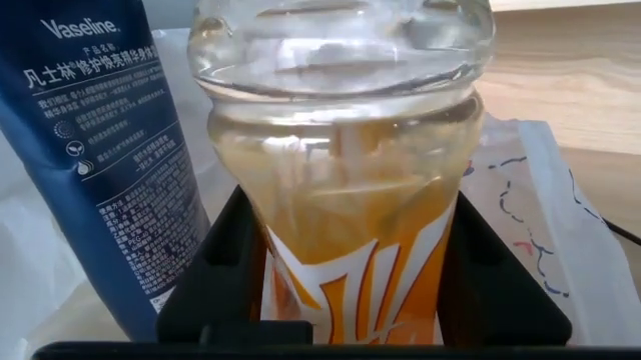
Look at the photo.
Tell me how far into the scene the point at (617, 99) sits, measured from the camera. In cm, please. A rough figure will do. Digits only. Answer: 36
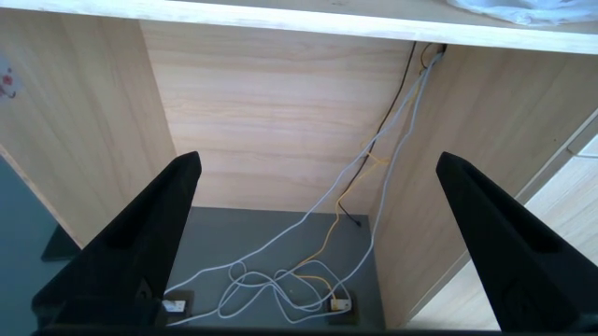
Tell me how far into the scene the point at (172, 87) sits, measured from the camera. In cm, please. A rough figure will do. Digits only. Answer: 87
